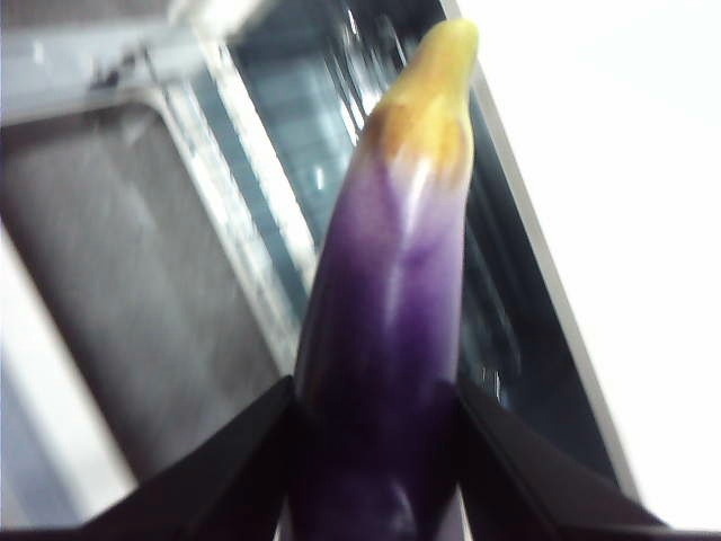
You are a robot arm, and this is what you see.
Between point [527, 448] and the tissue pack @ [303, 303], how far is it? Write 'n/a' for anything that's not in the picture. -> n/a
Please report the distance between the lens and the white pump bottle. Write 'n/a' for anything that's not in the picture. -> n/a
